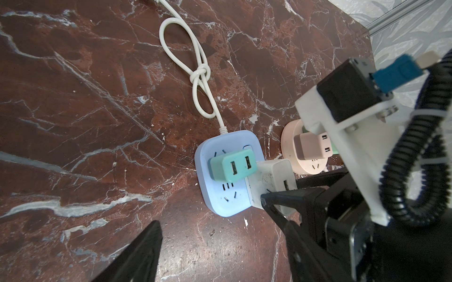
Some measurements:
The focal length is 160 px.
Operator: Give the horizontal offset in the image from the fingertips to the small teal two-prong plug block located at (x=234, y=165). Report lengths in cm. A rough figure will do.
Robot: 1 cm to the right
Operator: how far do the fingers have to go forward to get to the small teal two-prong plug block located at (x=234, y=165)
Report lengths in cm. A rough figure will do.
Robot: 7 cm
Operator: Tell me how far the end effector's fingertips are from the light blue square power strip. Report lengths in cm. A rough figure will do.
Robot: 11 cm
